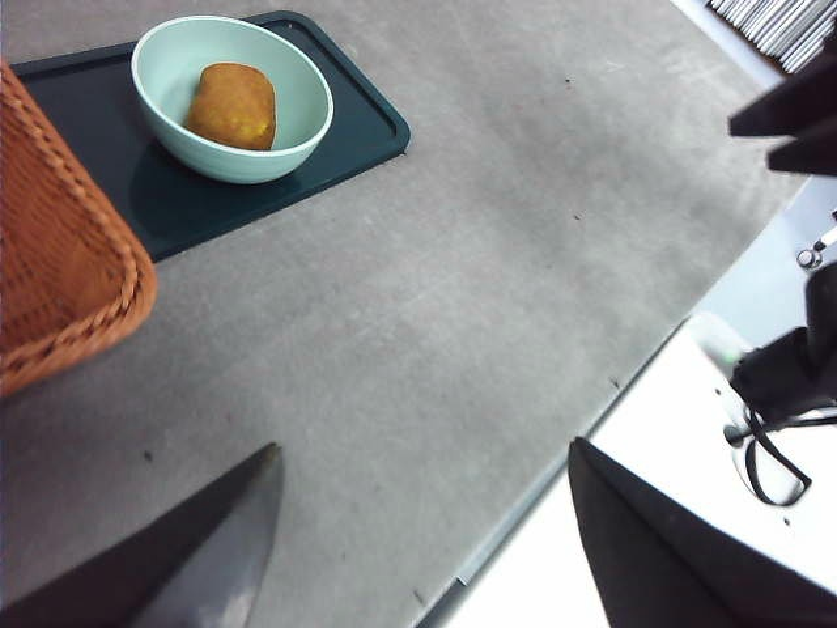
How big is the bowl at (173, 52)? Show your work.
Actual size ≈ 12.2 cm
Edges: (145, 34), (308, 156)
Size in pixels = sqrt((308 - 145)^2 + (156 - 34)^2) = 204 px
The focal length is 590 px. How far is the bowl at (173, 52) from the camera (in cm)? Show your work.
Distance from the camera = focal length * actual size / size in pixels = 590 * 12.2 / 204 = 35.3 cm
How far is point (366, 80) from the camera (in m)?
0.504
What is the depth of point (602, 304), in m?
0.490
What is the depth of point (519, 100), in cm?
59.0
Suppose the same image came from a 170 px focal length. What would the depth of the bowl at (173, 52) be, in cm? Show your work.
Distance from the camera = focal length * actual size / size in pixels = 170 * 12.2 / 204 = 10.2 cm
